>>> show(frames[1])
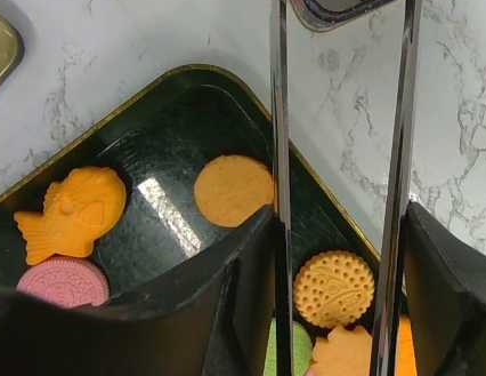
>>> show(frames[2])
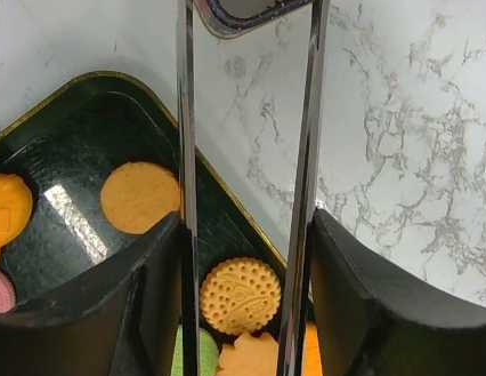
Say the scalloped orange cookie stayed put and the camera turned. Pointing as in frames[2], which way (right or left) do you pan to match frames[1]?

Left

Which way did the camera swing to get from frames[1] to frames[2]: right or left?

Right

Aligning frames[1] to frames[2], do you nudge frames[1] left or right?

Left

